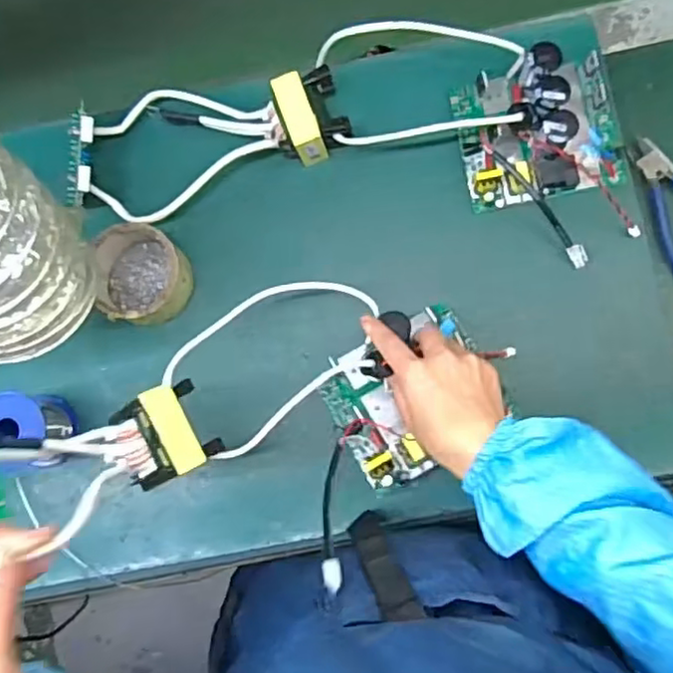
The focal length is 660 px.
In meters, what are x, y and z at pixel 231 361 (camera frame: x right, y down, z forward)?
(-0.093, 0.022, 0.587)

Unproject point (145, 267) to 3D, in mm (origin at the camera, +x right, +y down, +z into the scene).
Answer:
(-177, -64, 616)

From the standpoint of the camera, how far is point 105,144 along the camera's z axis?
0.623 metres

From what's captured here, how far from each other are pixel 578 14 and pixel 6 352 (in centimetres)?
57.1

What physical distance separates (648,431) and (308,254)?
1.116 ft

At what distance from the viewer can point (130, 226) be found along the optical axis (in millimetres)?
582

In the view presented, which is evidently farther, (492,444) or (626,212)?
(626,212)

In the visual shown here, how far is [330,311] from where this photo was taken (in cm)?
59.7

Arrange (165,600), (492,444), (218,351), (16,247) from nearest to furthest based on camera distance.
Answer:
(16,247) → (492,444) → (218,351) → (165,600)

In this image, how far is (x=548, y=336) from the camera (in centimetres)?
59.8

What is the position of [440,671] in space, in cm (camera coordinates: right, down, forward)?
(4.6, 14.8, 29.5)

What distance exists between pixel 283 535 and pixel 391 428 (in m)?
0.139

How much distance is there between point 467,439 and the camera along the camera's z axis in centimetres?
45.0

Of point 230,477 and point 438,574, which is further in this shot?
point 230,477

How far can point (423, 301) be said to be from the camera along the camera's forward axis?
62.9 cm

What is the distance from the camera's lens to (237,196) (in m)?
0.618

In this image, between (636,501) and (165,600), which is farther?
(165,600)

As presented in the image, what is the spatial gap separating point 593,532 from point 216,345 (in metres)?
0.337

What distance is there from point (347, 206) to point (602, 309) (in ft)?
0.811

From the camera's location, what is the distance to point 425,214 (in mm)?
616

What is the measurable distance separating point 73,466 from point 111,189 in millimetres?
261

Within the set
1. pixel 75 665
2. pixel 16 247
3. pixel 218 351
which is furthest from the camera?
pixel 75 665

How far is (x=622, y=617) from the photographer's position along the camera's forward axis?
363 millimetres
